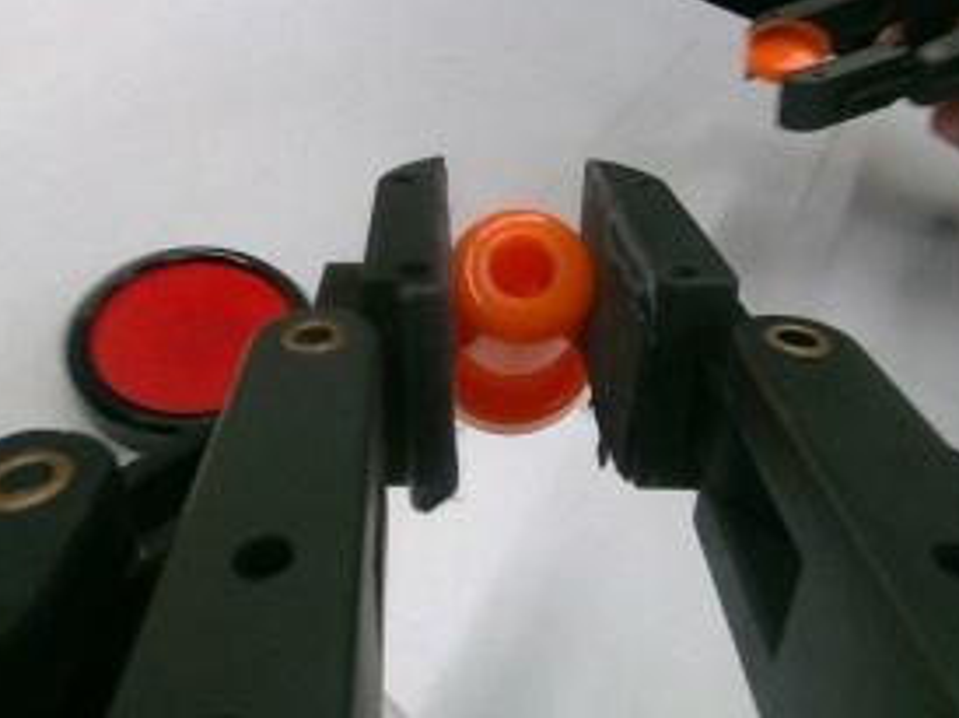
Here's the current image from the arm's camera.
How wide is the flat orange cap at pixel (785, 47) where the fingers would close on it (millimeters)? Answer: 28mm
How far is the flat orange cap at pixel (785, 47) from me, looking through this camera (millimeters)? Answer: 264mm
